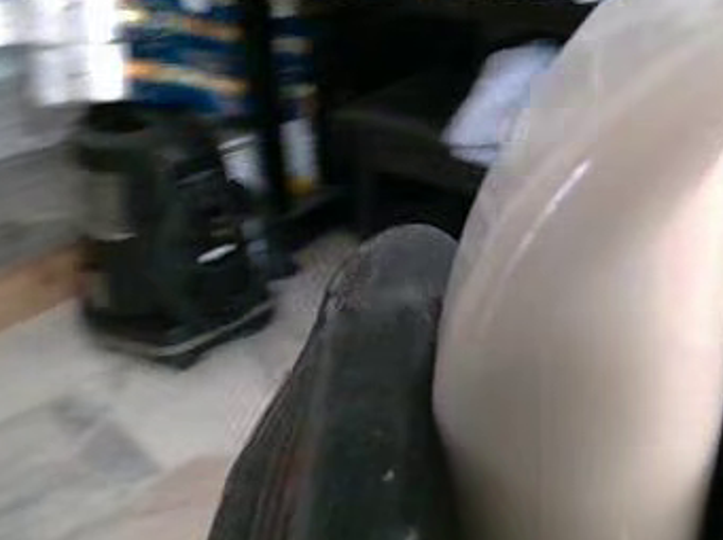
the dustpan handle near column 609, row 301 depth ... 5.6 cm.
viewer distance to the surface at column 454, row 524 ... 6.1 cm.
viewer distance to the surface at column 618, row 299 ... 5.6 cm.
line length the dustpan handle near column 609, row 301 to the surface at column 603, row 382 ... 0.5 cm.
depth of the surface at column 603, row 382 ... 5.6 cm.
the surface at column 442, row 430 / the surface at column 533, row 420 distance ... 0.8 cm.
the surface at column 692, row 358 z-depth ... 5.7 cm.
